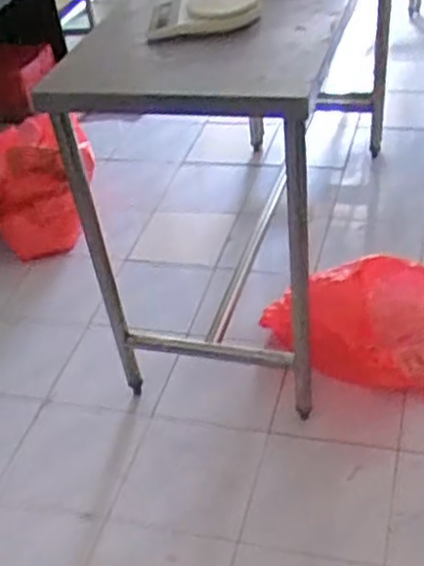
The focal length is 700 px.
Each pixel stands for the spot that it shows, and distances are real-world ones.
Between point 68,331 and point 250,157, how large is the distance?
1224 millimetres

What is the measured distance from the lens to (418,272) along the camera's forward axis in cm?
175.1

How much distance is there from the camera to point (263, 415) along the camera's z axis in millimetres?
1628

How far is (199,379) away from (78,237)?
86.4 centimetres

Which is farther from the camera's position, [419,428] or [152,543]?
[419,428]

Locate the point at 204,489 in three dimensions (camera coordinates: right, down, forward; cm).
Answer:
(-1.6, 46.5, 154.2)

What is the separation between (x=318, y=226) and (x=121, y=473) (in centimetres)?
142.9

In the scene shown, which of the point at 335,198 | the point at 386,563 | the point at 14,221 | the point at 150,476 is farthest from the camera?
the point at 335,198

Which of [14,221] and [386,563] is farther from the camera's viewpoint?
[14,221]

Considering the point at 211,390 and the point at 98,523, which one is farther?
the point at 211,390

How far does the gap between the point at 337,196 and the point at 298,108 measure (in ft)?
5.213

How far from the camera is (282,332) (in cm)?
185.3

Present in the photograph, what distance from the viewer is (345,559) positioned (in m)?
1.382

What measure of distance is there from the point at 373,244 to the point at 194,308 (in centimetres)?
97.0

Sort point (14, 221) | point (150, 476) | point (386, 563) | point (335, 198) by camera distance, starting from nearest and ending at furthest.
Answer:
1. point (386, 563)
2. point (150, 476)
3. point (14, 221)
4. point (335, 198)

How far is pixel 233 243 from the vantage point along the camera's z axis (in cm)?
230.9

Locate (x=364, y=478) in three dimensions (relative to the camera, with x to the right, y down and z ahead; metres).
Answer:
(0.342, 0.436, 1.525)

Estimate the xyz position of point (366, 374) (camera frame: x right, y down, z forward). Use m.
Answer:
(0.373, 0.222, 1.672)

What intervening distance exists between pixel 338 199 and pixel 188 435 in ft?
4.688

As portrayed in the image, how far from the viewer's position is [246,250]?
7.329 ft

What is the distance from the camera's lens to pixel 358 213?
281.3cm

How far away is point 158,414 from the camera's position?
5.399 ft

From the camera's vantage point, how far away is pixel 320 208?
2.697 metres
